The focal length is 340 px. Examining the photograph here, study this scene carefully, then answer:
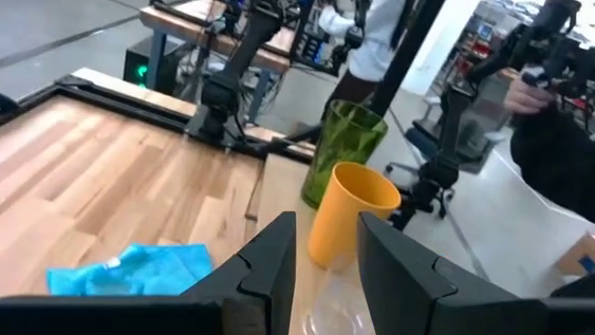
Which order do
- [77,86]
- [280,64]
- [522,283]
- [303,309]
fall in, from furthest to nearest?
[522,283], [280,64], [77,86], [303,309]

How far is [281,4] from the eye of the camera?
84.0 centimetres

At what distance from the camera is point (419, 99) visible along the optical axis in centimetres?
444.4

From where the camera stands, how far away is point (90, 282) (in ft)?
1.49

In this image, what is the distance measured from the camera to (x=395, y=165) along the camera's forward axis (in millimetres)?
2892

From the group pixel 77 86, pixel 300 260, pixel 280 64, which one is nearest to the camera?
pixel 300 260

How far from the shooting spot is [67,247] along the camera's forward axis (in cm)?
49.9

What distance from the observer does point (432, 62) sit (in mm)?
4470

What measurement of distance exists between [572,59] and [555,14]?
0.331ft

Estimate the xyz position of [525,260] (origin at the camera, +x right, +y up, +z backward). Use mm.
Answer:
(1843, -752, -2714)

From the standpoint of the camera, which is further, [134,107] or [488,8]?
[488,8]

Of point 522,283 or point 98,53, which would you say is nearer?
point 522,283

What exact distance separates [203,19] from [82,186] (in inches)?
60.33

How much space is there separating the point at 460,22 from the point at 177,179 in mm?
4591

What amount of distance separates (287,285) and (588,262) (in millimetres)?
3449

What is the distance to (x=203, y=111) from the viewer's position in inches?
36.32

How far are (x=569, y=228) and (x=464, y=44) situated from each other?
247.6 cm

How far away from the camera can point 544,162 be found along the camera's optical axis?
715 mm

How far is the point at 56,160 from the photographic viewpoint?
63.4cm

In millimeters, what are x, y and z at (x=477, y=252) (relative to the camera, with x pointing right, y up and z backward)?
(1363, -642, -2563)

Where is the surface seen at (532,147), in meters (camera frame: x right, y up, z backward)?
(0.499, 0.043, -0.717)

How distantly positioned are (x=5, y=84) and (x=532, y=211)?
472.8 cm

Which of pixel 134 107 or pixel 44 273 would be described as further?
pixel 134 107
